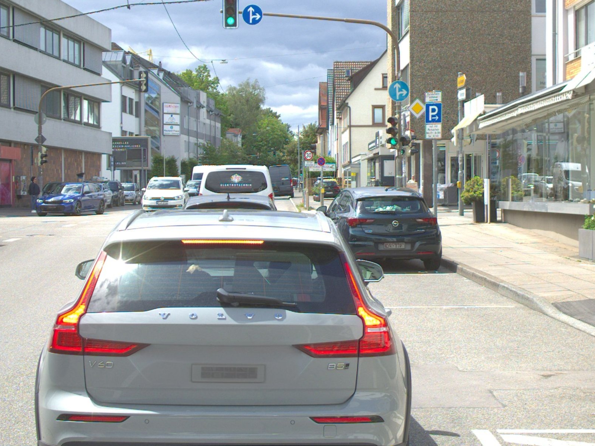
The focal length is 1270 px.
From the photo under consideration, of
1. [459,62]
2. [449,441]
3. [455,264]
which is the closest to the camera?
[449,441]

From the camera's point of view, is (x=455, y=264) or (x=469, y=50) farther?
(x=469, y=50)

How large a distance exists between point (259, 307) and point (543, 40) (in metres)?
47.8

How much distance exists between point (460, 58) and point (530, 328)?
130ft

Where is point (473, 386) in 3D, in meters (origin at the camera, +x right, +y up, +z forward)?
(1.44, -1.33, 10.46)

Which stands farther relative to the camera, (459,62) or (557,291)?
(459,62)

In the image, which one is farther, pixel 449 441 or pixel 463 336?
pixel 463 336

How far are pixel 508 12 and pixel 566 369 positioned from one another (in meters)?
43.3

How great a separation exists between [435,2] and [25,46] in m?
23.9

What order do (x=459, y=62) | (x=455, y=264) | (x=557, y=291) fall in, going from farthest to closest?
(x=459, y=62)
(x=455, y=264)
(x=557, y=291)

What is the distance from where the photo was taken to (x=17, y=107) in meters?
66.8

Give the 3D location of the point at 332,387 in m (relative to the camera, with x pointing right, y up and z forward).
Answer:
(0.16, -0.72, 5.66)

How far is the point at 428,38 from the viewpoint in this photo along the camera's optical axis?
174ft

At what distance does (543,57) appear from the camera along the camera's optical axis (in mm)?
53278

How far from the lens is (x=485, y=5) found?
5306cm

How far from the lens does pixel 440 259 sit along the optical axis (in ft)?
72.6

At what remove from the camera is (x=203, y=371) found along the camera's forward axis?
575cm

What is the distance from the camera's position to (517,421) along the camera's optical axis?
8893 mm

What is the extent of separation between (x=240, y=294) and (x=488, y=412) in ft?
8.76

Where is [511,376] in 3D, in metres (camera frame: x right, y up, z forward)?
(1.84, -1.31, 11.00)

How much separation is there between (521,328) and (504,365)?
9.18 ft

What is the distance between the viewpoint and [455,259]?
23.4 metres

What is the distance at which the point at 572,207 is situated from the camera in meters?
25.9
